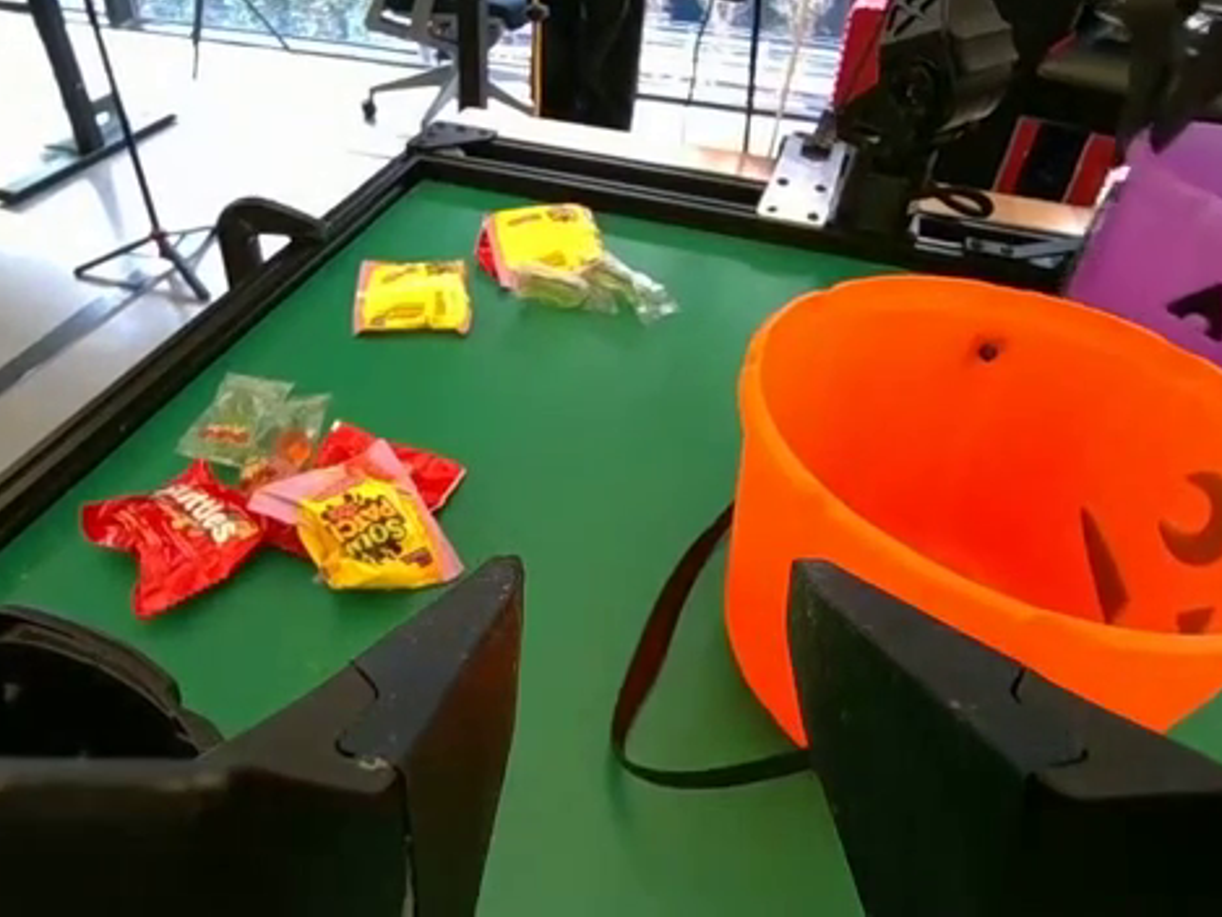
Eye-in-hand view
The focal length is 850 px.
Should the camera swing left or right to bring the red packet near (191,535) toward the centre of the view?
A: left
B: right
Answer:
A
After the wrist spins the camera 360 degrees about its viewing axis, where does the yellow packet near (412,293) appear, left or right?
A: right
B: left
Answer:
B
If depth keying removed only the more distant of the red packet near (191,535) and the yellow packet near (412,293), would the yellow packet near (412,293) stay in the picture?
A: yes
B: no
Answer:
B
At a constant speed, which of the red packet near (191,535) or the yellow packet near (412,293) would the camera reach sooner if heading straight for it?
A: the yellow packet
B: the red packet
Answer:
B
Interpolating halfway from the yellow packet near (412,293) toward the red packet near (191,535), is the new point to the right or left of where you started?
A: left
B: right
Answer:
A
